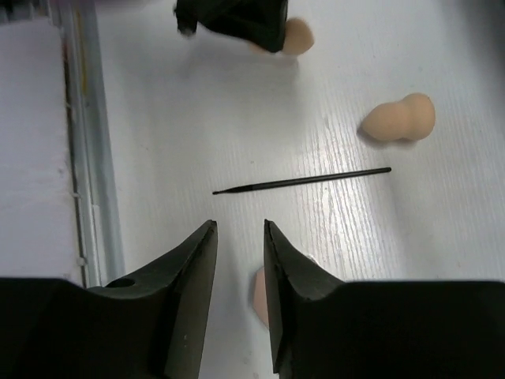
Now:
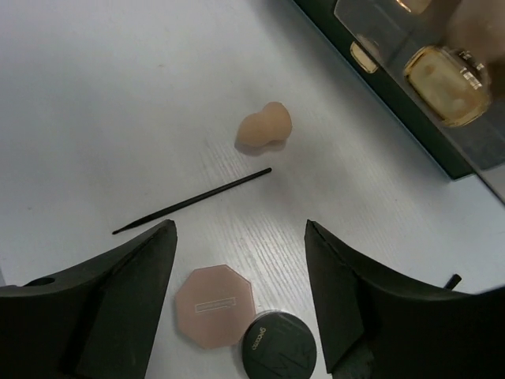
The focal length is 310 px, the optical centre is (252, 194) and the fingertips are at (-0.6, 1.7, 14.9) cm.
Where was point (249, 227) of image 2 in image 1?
[348, 225]
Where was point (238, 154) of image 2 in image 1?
[358, 143]
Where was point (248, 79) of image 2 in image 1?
[395, 56]
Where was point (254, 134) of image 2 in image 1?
[383, 127]
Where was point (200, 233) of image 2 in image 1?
[295, 216]
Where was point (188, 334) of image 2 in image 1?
[258, 311]
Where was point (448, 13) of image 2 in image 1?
out of view
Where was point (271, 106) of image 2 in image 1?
[413, 99]
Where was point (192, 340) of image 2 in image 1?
[260, 318]
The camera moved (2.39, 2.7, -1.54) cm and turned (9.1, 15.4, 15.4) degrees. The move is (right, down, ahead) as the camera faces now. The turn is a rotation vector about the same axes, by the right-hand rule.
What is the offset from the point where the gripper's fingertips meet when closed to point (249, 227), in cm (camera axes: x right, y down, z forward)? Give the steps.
In image 1: (348, 225)
Lens distortion: small
Without the rotation = (348, 225) rotated by (-9.1, -15.4, -15.4) degrees = (275, 258)
Parallax in y = 258 − 227 = 31 px
Pixels from centre = 258 − 194 = 64 px
Depth = (focal length × move down − pixels from centre × move ahead) / parallax = (310 × 2.7 − 64 × (-1.54)) / 31 = (837 − (-98.56)) / 31 = 935.56 / 31 = 30.2 cm
Right of the camera = (x − centre x) × depth / focal length = (249 − 252) × 30.2 / 310 = -0.3 cm
Down from the camera = (y − centre y) × depth / focal length = (227 − 194) × 30.2 / 310 = 3.2 cm
From the fingertips = (right, down, depth) − fingertips = (-0.3, 3.2, 30.2) − (-0.6, 1.7, 14.9) = (0.3, 1.5, 15.3) cm
Would the fingertips close on that exact spot? no
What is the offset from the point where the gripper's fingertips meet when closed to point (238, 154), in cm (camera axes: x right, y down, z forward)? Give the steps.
In image 1: (358, 143)
Lens distortion: small
Without the rotation = (358, 143) rotated by (-9.1, -15.4, -15.4) degrees = (261, 180)
Parallax in y = 180 − 154 = 26 px
Pixels from centre = 180 − 194 = -14 px
Depth = (focal length × move down − pixels from centre × move ahead) / parallax = (310 × 2.7 − (-14) × (-1.54)) / 26 = (837 − 21.56) / 26 = 815.44 / 26 = 31.4 cm
Right of the camera = (x − centre x) × depth / focal length = (238 − 252) × 31.4 / 310 = -1.4 cm
Down from the camera = (y − centre y) × depth / focal length = (154 − 194) × 31.4 / 310 = -4.1 cm
From the fingertips = (right, down, depth) − fingertips = (-1.4, -4.1, 31.4) − (-0.6, 1.7, 14.9) = (-0.8, -5.8, 16.5) cm
Would the fingertips close on that exact spot? no
